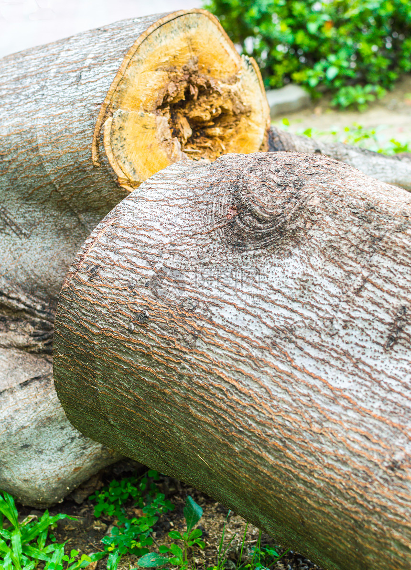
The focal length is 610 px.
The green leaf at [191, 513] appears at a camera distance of 1111 mm.
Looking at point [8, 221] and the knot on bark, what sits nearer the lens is the knot on bark.
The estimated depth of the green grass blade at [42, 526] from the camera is 1198 mm.
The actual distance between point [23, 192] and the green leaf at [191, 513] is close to 744 mm.
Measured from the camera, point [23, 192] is 1322 mm away.
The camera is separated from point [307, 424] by 858 mm.
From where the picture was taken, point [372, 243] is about 922 mm away.
